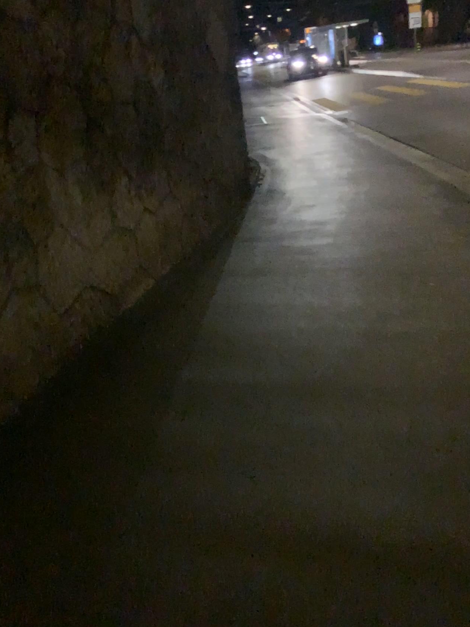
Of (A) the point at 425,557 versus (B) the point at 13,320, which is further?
(B) the point at 13,320

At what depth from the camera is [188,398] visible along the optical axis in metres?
2.78

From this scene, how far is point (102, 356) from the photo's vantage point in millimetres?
3284

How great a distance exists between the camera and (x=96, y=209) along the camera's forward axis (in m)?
3.54

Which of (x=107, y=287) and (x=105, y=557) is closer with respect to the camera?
(x=105, y=557)

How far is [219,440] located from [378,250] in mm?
2440

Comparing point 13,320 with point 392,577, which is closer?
point 392,577

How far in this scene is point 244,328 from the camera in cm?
341

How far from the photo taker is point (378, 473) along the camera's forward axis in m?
2.15

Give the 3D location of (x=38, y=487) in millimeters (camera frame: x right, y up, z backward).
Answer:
(-758, -671, -2295)

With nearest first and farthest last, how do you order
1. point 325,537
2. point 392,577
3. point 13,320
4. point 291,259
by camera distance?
point 392,577
point 325,537
point 13,320
point 291,259

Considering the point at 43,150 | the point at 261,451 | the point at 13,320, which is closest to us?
the point at 261,451

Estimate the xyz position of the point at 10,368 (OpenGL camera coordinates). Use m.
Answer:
(-1.06, -0.26, -2.80)

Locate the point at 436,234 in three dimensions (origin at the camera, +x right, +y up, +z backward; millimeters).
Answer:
(1583, 622, -4572)

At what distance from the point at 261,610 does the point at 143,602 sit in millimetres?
350

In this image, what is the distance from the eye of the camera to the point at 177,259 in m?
4.65

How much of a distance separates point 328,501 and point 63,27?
2.79m

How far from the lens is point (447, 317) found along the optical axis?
3.28 meters

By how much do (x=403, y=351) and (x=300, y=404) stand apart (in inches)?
27.5

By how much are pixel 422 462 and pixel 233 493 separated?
2.34 feet

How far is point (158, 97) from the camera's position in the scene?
4.35 m

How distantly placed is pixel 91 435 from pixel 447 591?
155cm

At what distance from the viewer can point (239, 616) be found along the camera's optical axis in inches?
66.1
